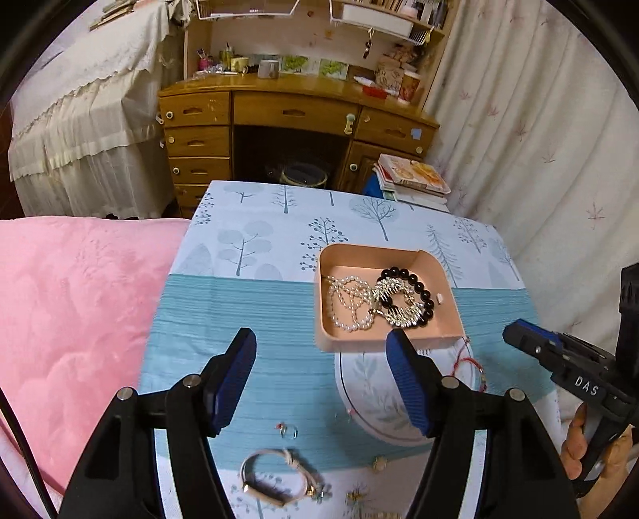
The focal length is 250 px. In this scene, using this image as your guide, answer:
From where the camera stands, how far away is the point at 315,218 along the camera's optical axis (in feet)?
1.299

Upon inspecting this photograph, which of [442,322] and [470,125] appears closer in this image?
[442,322]

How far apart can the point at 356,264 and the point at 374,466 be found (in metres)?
0.262

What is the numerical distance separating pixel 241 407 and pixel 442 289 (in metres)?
0.290

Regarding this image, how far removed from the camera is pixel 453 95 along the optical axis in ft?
2.372

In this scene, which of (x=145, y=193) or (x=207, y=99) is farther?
(x=145, y=193)

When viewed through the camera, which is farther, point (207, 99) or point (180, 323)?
point (207, 99)

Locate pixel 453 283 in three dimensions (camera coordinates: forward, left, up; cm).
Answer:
(36.6, -22.7, -2.1)

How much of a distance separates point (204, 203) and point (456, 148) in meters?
0.924

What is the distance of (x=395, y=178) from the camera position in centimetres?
74.3

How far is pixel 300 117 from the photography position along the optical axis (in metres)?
0.824

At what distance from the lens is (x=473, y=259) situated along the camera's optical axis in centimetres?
41.3

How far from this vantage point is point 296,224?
0.382m

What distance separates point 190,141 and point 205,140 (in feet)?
0.243

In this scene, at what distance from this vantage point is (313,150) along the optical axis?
1.250m

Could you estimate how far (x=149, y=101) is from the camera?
0.694 m

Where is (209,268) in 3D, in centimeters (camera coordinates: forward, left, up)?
(30.8, 14.6, 0.3)

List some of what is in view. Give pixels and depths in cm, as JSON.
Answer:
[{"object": "pearls", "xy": [350, 302], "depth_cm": 31.3}, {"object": "tray", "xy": [380, 345], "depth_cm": 25.7}]
